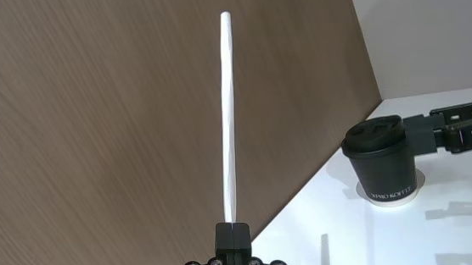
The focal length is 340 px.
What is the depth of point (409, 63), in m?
0.695
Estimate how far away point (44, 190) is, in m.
0.336
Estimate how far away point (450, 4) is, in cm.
60.1
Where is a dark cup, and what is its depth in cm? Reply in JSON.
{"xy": [375, 145], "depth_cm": 40.7}
